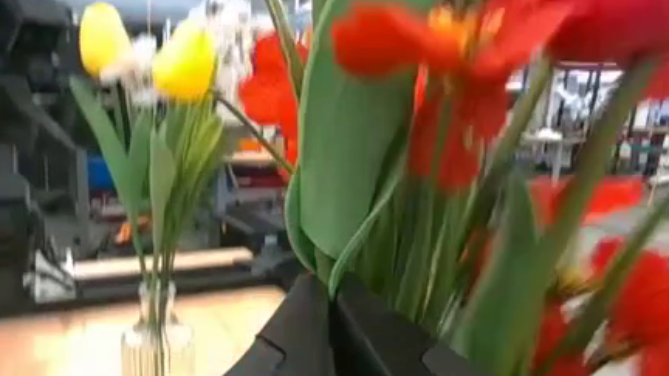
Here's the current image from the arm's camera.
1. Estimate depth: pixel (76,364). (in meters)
0.478 m
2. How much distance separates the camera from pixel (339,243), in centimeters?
10.9 cm
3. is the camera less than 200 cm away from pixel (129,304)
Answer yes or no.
yes
